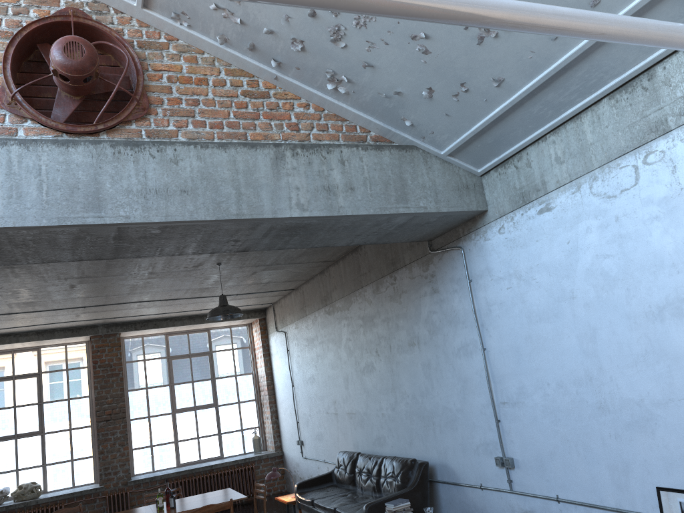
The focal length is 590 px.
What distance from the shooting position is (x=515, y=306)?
5.44m

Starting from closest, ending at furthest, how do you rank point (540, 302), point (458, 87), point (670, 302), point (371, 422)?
point (670, 302)
point (458, 87)
point (540, 302)
point (371, 422)

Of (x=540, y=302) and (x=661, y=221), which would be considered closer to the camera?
(x=661, y=221)

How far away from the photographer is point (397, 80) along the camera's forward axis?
4844 millimetres

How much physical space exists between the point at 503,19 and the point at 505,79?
2.79 meters

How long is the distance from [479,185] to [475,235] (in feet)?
1.68

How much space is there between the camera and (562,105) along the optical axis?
4.60 meters

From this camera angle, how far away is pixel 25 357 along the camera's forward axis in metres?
12.0

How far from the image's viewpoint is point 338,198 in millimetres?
5139

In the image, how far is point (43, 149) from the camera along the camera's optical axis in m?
4.33

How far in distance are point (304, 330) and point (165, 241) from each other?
602 centimetres

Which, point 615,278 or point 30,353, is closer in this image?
point 615,278

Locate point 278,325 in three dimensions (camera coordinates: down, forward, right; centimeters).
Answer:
(144, 1232, -131)

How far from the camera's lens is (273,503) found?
11296mm

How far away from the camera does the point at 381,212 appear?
5263mm

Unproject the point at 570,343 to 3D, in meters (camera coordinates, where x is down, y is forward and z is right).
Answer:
(0.71, 4.84, 1.86)

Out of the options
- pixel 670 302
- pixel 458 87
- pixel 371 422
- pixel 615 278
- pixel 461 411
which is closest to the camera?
pixel 670 302

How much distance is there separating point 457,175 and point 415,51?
1531mm

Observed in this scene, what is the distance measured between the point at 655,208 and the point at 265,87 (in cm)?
329

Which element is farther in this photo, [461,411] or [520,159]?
[461,411]

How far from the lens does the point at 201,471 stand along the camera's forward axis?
11953 mm

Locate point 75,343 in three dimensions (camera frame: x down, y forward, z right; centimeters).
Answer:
(180, 1234, -555)

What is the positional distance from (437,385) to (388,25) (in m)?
4.05
